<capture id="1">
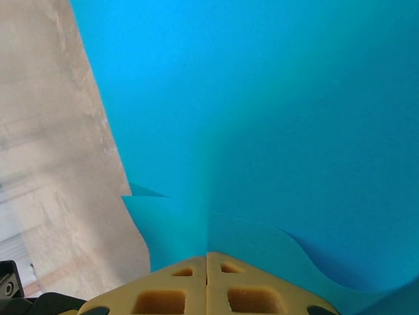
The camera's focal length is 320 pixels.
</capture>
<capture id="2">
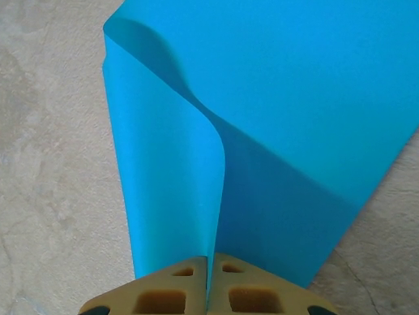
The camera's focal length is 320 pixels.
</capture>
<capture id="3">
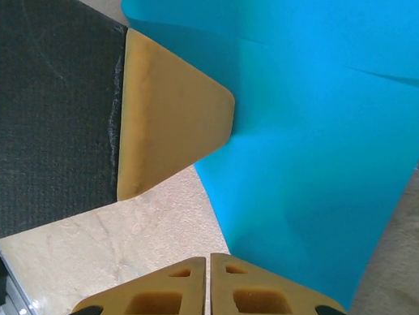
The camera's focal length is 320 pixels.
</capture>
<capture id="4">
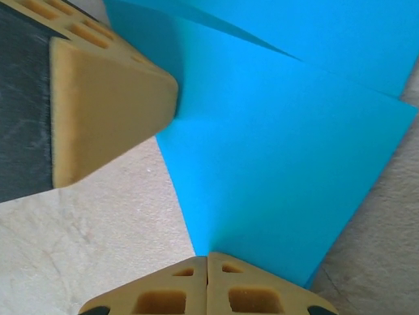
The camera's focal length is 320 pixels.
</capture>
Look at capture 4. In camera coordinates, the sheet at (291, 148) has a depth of 7.8 cm.
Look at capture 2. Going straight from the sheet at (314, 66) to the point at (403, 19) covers 2.1 cm.
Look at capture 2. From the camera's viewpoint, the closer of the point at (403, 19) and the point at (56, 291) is the point at (403, 19).
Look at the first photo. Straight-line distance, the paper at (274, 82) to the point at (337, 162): 1.7 cm.
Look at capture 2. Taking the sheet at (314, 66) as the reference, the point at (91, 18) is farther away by 4.1 cm.
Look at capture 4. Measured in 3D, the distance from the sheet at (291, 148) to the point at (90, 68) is 5.0 cm.
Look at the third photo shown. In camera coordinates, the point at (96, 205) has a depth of 6.7 cm.
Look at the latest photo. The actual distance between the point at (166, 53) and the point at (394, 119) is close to 6.4 cm.
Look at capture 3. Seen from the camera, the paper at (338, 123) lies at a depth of 7.7 cm.
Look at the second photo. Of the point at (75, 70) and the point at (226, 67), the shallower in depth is the point at (226, 67).
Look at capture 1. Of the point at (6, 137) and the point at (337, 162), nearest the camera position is the point at (337, 162).
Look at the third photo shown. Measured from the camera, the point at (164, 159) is 7.3 cm away.
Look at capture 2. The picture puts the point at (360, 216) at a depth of 7.8 cm.
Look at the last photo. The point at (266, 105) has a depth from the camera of 8.0 cm.
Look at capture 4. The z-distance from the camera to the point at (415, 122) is 6.3 cm.
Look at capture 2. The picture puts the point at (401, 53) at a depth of 7.2 cm.
